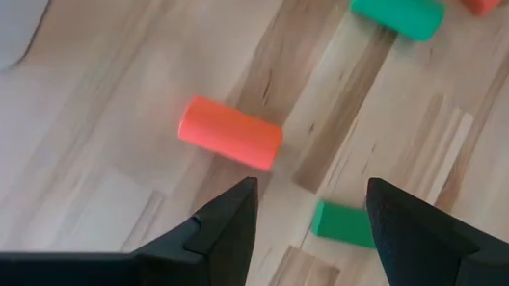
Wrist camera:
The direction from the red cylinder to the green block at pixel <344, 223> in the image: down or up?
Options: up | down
down
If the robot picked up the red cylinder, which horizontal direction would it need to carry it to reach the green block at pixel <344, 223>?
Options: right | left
right
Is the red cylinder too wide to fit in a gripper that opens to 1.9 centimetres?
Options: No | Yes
Yes
